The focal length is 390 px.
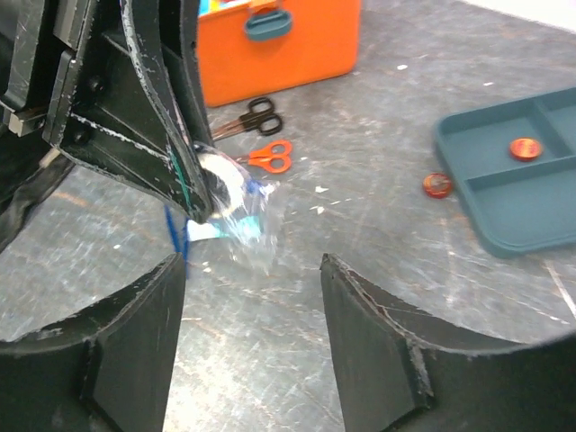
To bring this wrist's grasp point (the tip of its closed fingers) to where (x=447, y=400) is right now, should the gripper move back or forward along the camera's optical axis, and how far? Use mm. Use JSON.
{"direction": "back", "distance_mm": 92}

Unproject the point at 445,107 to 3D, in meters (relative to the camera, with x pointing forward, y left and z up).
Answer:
(0.451, -0.175, 0.122)

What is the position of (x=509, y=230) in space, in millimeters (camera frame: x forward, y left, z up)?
(366, -199, -14)

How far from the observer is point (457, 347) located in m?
0.064

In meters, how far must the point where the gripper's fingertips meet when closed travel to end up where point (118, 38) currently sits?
0.108

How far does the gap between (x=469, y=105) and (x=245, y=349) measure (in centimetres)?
35.5

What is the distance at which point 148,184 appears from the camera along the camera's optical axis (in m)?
0.192

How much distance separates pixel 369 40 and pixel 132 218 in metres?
0.380

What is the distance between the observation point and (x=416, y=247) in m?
0.371

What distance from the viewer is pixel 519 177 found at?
15.26 inches

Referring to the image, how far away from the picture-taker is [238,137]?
46.7 centimetres

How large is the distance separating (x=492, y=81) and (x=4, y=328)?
0.595 meters

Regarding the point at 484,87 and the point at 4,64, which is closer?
the point at 4,64

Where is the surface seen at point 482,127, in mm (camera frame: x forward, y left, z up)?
(429, -206, 94)

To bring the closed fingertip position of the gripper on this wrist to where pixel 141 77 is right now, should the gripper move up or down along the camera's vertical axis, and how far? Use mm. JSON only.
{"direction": "up", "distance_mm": 74}

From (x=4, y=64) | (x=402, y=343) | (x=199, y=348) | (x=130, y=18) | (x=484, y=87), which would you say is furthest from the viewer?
(x=484, y=87)

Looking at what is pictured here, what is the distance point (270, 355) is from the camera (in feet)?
1.100

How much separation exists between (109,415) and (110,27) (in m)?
0.148

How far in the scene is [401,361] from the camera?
6.8cm

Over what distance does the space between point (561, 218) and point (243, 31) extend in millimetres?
354

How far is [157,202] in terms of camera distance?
1.423 ft

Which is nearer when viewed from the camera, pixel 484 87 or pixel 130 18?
pixel 130 18

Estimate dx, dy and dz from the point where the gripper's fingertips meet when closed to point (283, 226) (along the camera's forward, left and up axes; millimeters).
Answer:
(249, -9, 7)

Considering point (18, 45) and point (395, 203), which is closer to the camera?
point (18, 45)

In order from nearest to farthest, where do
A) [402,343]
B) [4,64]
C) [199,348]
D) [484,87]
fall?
[402,343], [199,348], [4,64], [484,87]

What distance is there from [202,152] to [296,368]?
214 mm

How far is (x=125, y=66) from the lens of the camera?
164 millimetres
